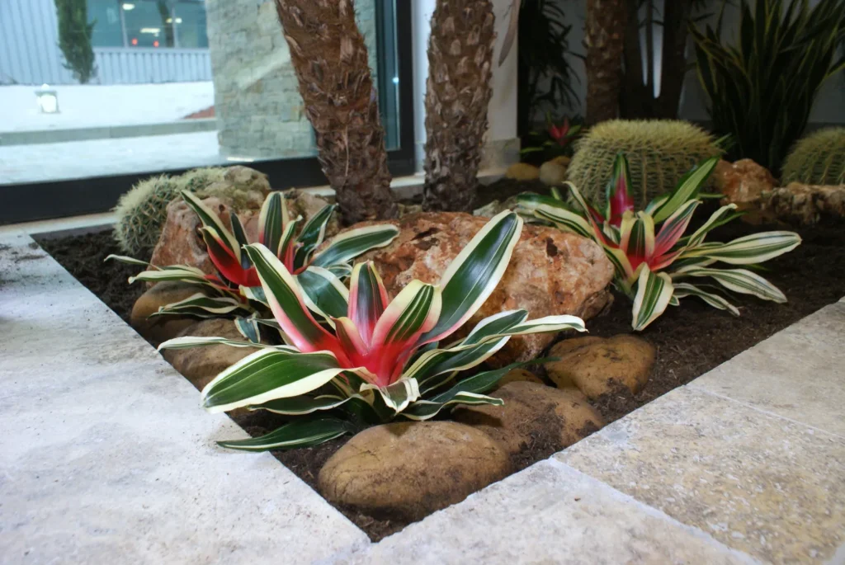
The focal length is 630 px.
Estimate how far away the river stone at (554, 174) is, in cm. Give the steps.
Opposite edges: (539, 171), (566, 171)
Physical size ≈ 16.7 cm
Size in pixels = 566 − 539 = 27 px
Distance from the camera = focal length × physical size ÷ size in pixels = 630 × 16.7 ÷ 27 = 389.7 cm
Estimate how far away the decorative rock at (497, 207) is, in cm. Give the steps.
Opposite edges: (473, 214), (517, 197)
Physical size ≈ 17.4 cm
Size in pixels = √((517 − 473)² + (214 − 197)²) = 47 px
Distance from the camera = focal length × physical size ÷ size in pixels = 630 × 17.4 ÷ 47 = 233.2 cm
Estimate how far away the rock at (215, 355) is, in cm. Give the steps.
Opposite edges: (172, 367), (234, 323)
Physical size ≈ 12.5 cm
Size in pixels = √((234 − 172)² + (367 − 323)²) = 76 px
Distance from the camera = focal length × physical size ÷ size in pixels = 630 × 12.5 ÷ 76 = 103.6 cm
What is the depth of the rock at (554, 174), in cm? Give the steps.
Opposite edges: (539, 171), (566, 171)
Physical size ≈ 16.7 cm
Size in pixels = 566 − 539 = 27 px
Distance from the camera = focal length × physical size ÷ size in pixels = 630 × 16.7 ÷ 27 = 389.7 cm
